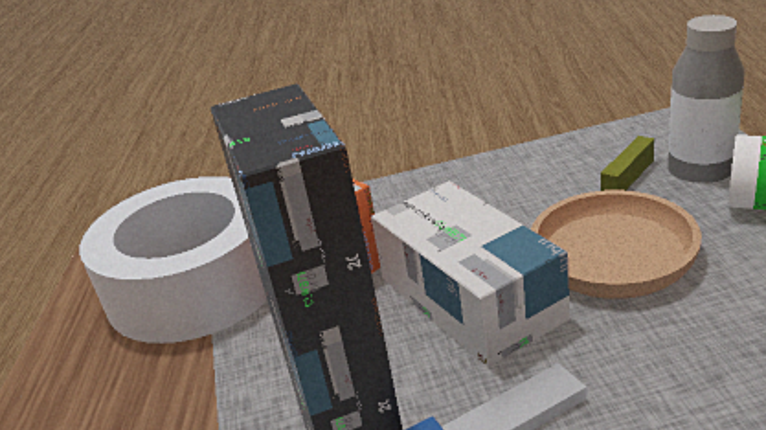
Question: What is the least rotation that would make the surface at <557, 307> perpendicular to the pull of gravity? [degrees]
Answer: 90 degrees

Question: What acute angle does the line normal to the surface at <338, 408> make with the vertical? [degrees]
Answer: 90 degrees

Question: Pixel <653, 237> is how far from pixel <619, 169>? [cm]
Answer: 6.6 centimeters

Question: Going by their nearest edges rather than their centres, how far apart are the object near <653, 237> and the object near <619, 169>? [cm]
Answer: 1.5 centimeters

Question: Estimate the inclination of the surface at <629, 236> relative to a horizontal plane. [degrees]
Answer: 0 degrees

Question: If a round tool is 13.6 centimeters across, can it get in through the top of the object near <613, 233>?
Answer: No

